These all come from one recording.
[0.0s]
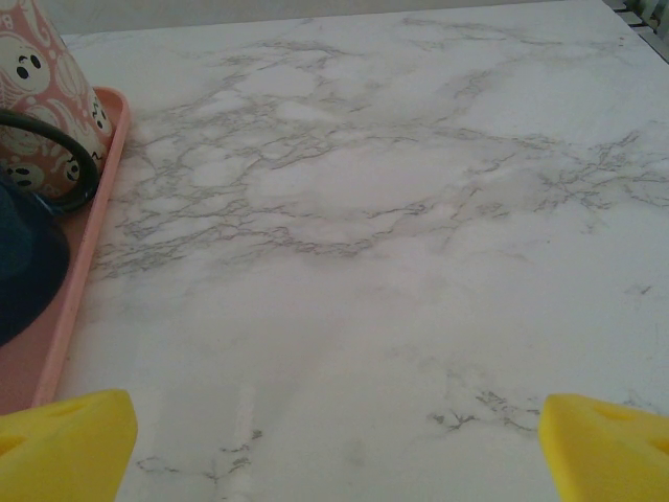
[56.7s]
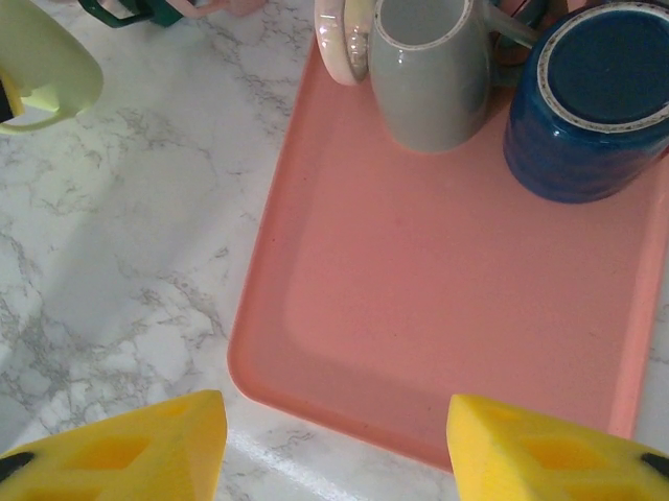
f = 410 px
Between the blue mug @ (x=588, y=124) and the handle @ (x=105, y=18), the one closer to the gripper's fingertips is the blue mug.
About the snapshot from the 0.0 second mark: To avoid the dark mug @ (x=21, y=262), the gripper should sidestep right.
